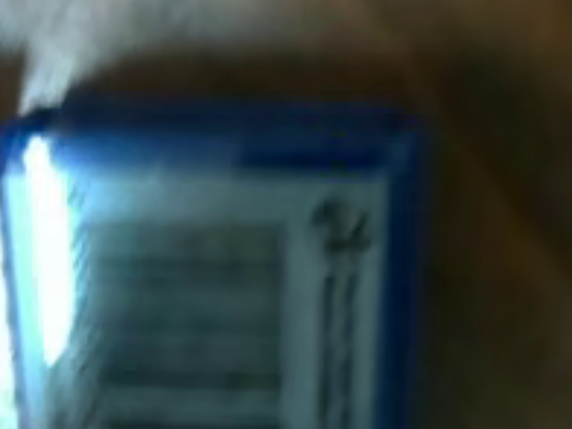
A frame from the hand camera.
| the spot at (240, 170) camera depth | 0.08 metres |
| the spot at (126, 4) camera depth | 0.10 metres |
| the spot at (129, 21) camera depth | 0.10 metres |
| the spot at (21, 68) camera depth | 0.10 metres |
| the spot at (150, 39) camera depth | 0.10 metres |
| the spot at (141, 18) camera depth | 0.10 metres |
